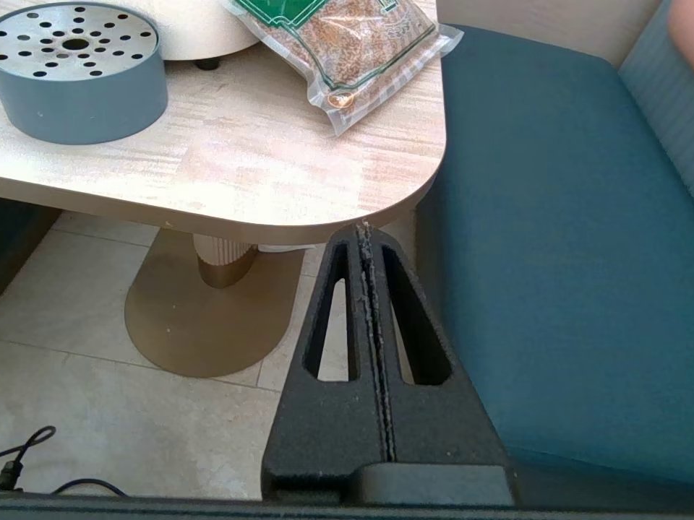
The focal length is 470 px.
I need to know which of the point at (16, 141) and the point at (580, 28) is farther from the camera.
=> the point at (580, 28)
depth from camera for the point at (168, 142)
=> 0.343 meters
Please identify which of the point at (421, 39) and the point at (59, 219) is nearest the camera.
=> the point at (421, 39)
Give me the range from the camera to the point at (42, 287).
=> 1.044 meters
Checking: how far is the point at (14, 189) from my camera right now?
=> 0.298 meters
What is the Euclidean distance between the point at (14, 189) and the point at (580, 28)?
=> 1.390 meters
